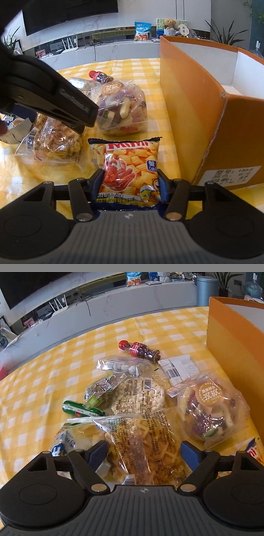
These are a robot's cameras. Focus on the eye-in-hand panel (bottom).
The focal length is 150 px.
depth of the puffed-rice bag at pixel (139, 396) (cm): 21.0
depth at the small cola bottle at pixel (139, 350) (cm): 27.2
dist the yellow checked tablecloth at pixel (42, 377) to the orange cardboard box at pixel (245, 369) (cm): 44.0
farthest of the yellow checked tablecloth at pixel (42, 377) and the orange cardboard box at pixel (245, 369): yellow checked tablecloth
estimated depth of the green sausage stick at pixel (82, 410) (cm): 21.6
